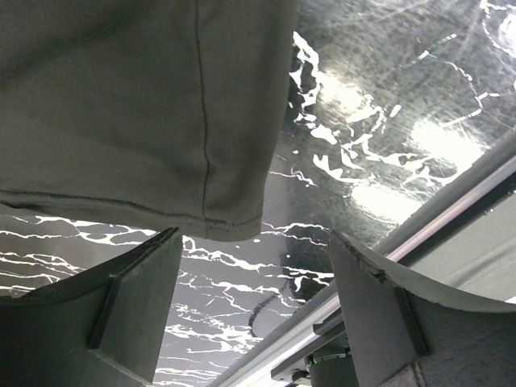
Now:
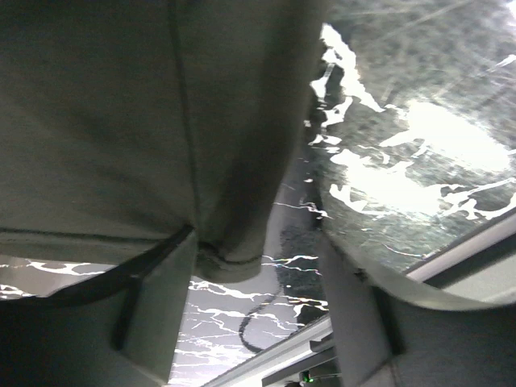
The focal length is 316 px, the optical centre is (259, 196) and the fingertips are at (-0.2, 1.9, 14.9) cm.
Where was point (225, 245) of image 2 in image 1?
[230, 212]
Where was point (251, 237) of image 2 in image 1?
[250, 201]
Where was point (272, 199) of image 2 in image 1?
[267, 168]
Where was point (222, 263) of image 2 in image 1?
[229, 227]
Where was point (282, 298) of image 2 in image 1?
[283, 270]
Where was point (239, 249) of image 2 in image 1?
[242, 213]
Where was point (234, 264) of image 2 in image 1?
[241, 226]
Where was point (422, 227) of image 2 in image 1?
[392, 194]
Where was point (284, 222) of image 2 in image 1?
[279, 190]
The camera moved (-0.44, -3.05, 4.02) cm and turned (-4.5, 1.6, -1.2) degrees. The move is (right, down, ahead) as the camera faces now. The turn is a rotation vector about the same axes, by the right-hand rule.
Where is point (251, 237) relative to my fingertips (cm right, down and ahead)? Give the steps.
Same point in image 1: (250, 201)
Lens distortion: small
With the camera's turn undone = (250, 201) rotated by (4.5, -1.6, 1.2) degrees = (241, 176)
Shift in y = 176 − 237 = -61 px
Pixels from centre = 176 − 196 = -20 px
Depth = (focal length × move down − pixels from centre × move ahead) ÷ shift = (316 × (-3.05) − (-20) × 4.02) ÷ (-61) = (-963.8 − (-80.4)) ÷ (-61) = -883.4 ÷ (-61) = 14.5 cm
Right of the camera = (x − centre x) × depth ÷ focal length = (251 − 259) × 14.5 ÷ 316 = -0.4 cm
Down from the camera = (y − centre y) × depth ÷ focal length = (237 − 196) × 14.5 ÷ 316 = 1.9 cm
Offset = (right, down, depth) − fingertips = (-0.4, 1.9, 14.5) − (-0.2, 1.9, 14.9) = (-0.2, 0.0, -0.4) cm
Between the fingers? yes
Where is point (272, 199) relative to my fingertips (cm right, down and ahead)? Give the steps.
Same point in image 1: (267, 168)
Lens distortion: small
With the camera's turn undone = (267, 168) rotated by (4.5, -1.6, 1.2) degrees = (259, 143)
Shift in y = 143 − 199 = -56 px
Pixels from centre = 143 − 196 = -53 px
Depth = (focal length × move down − pixels from centre × move ahead) ÷ shift = (316 × (-3.05) − (-53) × 4.02) ÷ (-56) = (-963.8 − (-213.06)) ÷ (-56) = -750.74 ÷ (-56) = 13.4 cm
Right of the camera = (x − centre x) × depth ÷ focal length = (272 − 259) × 13.4 ÷ 316 = 0.6 cm
Down from the camera = (y − centre y) × depth ÷ focal length = (199 − 196) × 13.4 ÷ 316 = 0.1 cm
Offset = (right, down, depth) − fingertips = (0.6, 0.1, 13.4) − (-0.2, 1.9, 14.9) = (0.8, -1.8, -1.5) cm
Between the fingers? no
